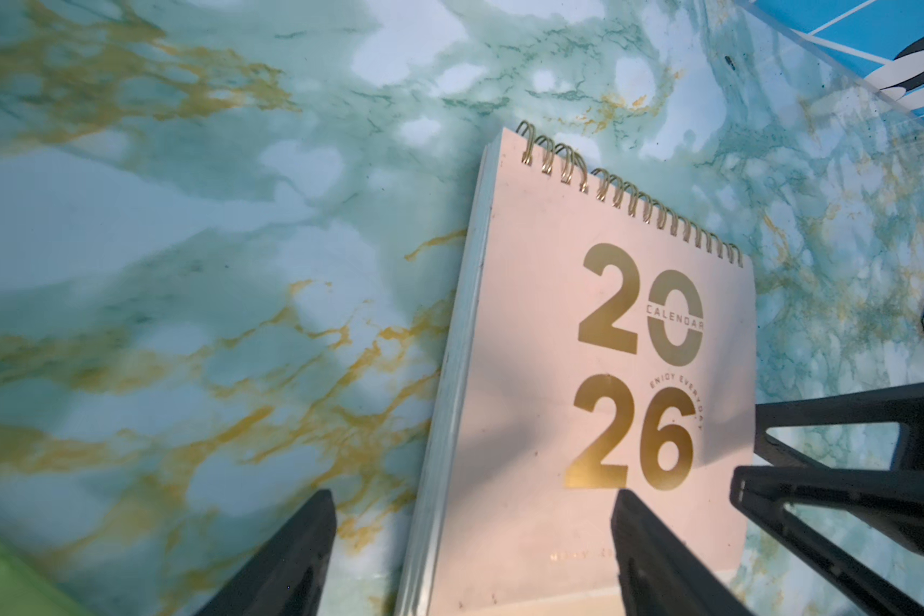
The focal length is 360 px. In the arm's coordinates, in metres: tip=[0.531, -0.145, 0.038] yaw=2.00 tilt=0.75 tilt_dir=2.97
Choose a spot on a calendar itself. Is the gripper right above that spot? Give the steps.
Calendar itself: pixel (598, 392)
Spot straight below the gripper: (447, 494)
Error right in the picture ≈ 0.059 m
Error up in the picture ≈ 0.025 m
Picture right, in the arm's axes = (cos(yaw), sin(yaw)) = (cos(2.00), sin(2.00)) = (-0.416, 0.909)
Picture up, in the arm's axes = (-sin(yaw), cos(yaw)) = (-0.909, -0.416)
Move = error right × picture right + error up × picture up = 0.059 × (-0.416, 0.909) + 0.025 × (-0.909, -0.416) = (-0.047, 0.043) m
Goal = tip + move = (0.531, -0.145) + (-0.047, 0.043) = (0.484, -0.102) m
Length of the move = √((-0.047)² + 0.043²) = 0.064 m
Lined up (within 0.02 m)? 0.064 ≥ 0.02, so no
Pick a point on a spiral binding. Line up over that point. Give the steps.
Spiral binding: pixel (537, 140)
Spot straight below the gripper: (447, 494)
Error right in the picture ≈ 0.039 m
Error up in the picture ≈ 0.114 m
Picture right, in the arm's axes = (cos(yaw), sin(yaw)) = (cos(2.00), sin(2.00)) = (-0.416, 0.909)
Picture up, in the arm's axes = (-sin(yaw), cos(yaw)) = (-0.909, -0.416)
Move = error right × picture right + error up × picture up = 0.039 × (-0.416, 0.909) + 0.114 × (-0.909, -0.416) = (-0.120, -0.012) m
Goal = tip + move = (0.531, -0.145) + (-0.120, -0.012) = (0.411, -0.157) m
Length of the move = √((-0.120)² + (-0.012)²) = 0.121 m
Lined up before moving (within 0.02 m)? 0.121 ≥ 0.02, so no
